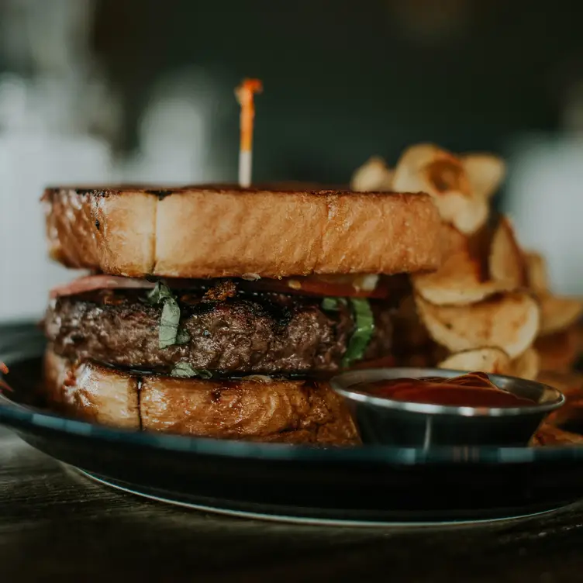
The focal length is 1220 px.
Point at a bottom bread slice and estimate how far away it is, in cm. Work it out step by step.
Pixel: (200, 404)
Edges: (44, 388), (353, 422)
Apparent size = sqrt((353 - 44)^2 + (422 - 388)^2) = 311 px
Physical size: about 9.1 cm
Depth = focal length * physical size / apparent size = 1220 * 9.1 / 311 = 35.7 cm
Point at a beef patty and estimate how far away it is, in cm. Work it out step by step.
Pixel: (209, 332)
Edges: (44, 325), (388, 339)
Apparent size = sqrt((388 - 44)^2 + (339 - 325)^2) = 344 px
Physical size: about 10.2 cm
Depth = focal length * physical size / apparent size = 1220 * 10.2 / 344 = 36.2 cm
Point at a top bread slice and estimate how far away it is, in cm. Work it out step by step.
Pixel: (241, 232)
Edges: (49, 229), (439, 236)
Apparent size = sqrt((439 - 49)^2 + (236 - 229)^2) = 390 px
Physical size: about 11.4 cm
Depth = focal length * physical size / apparent size = 1220 * 11.4 / 390 = 35.7 cm
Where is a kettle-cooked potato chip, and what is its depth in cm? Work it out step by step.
Pixel: (484, 323)
Edges: (423, 322), (538, 323)
Apparent size = sqrt((538 - 423)^2 + (323 - 322)^2) = 115 px
Physical size: about 3.9 cm
Depth = focal length * physical size / apparent size = 1220 * 3.9 / 115 = 41.4 cm
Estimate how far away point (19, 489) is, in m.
0.333
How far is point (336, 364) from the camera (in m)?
0.366
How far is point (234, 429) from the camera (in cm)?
35.5
